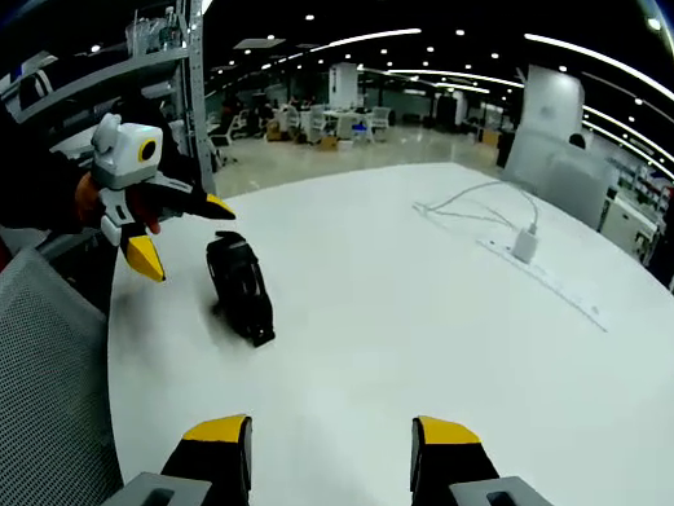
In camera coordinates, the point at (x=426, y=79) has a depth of 470 cm.
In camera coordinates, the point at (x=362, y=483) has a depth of 14 cm.
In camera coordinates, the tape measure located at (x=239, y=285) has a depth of 25 cm.
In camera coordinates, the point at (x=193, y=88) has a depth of 82 cm.
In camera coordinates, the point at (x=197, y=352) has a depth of 24 cm.
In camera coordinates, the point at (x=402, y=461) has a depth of 15 cm.
